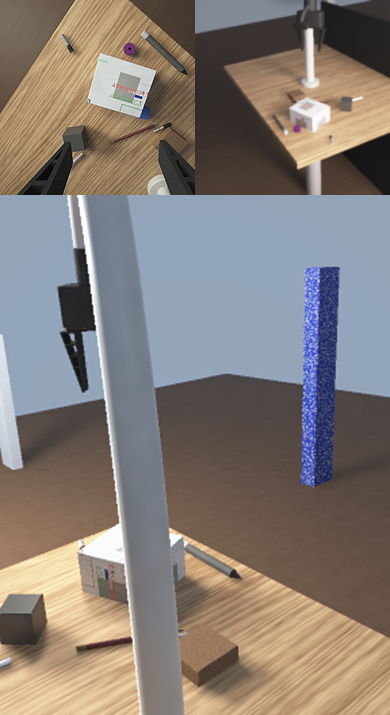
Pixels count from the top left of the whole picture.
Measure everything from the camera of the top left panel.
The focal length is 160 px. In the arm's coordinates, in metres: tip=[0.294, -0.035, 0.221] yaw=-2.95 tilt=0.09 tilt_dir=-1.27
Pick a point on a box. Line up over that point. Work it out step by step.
Box: at (121, 85)
Spot straight below the gripper: (115, 89)
Gap right in the image ≈ 0.013 m
Gap up in the image ≈ 0.008 m
Image right, in the arm's axes = (cos(yaw), sin(yaw)) = (cos(-2.95), sin(-2.95)) = (-0.982, -0.190)
Image up, in the arm's axes = (-sin(yaw), cos(yaw)) = (0.190, -0.982)
Move = gap right × image right + gap up × image up = 0.013 × (-0.982, -0.190) + 0.008 × (0.190, -0.982) = (-0.011, -0.010) m
New position = tip + move = (0.294, -0.035) + (-0.011, -0.010) = (0.283, -0.045) m
Length of the move = √((-0.011)² + (-0.010)²) = 0.015 m
Lined up already (within 0.02 m)? 0.015 < 0.02, so yes
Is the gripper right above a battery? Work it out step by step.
Battery: at (66, 43)
Spot straight below the gripper: (115, 89)
Gap right in the image ≈ -0.110 m
Gap up in the image ≈ 0.100 m
Image right, in the arm's axes = (cos(yaw), sin(yaw)) = (cos(-2.95), sin(-2.95)) = (-0.982, -0.190)
Image up, in the arm's axes = (-sin(yaw), cos(yaw)) = (0.190, -0.982)
Move = gap right × image right + gap up × image up = -0.110 × (-0.982, -0.190) + 0.100 × (0.190, -0.982) = (0.127, -0.077) m
New position = tip + move = (0.294, -0.035) + (0.127, -0.077) = (0.421, -0.112) m
Length of the move = √(0.127² + (-0.077)²) = 0.149 m
Lined up (within 0.02 m)? 0.149 ≥ 0.02, so no
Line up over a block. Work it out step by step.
Block: at (145, 113)
Spot straight below the gripper: (115, 89)
Gap right in the image ≈ 0.073 m
Gap up in the image ≈ -0.069 m
Image right, in the arm's axes = (cos(yaw), sin(yaw)) = (cos(-2.95), sin(-2.95)) = (-0.982, -0.190)
Image up, in the arm's axes = (-sin(yaw), cos(yaw)) = (0.190, -0.982)
Move = gap right × image right + gap up × image up = 0.073 × (-0.982, -0.190) + (-0.069) × (0.190, -0.982) = (-0.085, 0.054) m
New position = tip + move = (0.294, -0.035) + (-0.085, 0.054) = (0.209, 0.019) m
Length of the move = √((-0.085)² + 0.054²) = 0.101 m
Lined up already (within 0.02 m)? 0.101 ≥ 0.02, so no
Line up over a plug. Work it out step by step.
Plug: at (163, 127)
Spot straight below the gripper: (115, 89)
Gap right in the image ≈ 0.127 m
Gap up in the image ≈ -0.114 m
Image right, in the arm's axes = (cos(yaw), sin(yaw)) = (cos(-2.95), sin(-2.95)) = (-0.982, -0.190)
Image up, in the arm's axes = (-sin(yaw), cos(yaw)) = (0.190, -0.982)
Move = gap right × image right + gap up × image up = 0.127 × (-0.982, -0.190) + (-0.114) × (0.190, -0.982) = (-0.146, 0.088) m
New position = tip + move = (0.294, -0.035) + (-0.146, 0.088) = (0.148, 0.053) m
Length of the move = √((-0.146)² + 0.088²) = 0.170 m
Lined up already (within 0.02 m)? 0.170 ≥ 0.02, so no
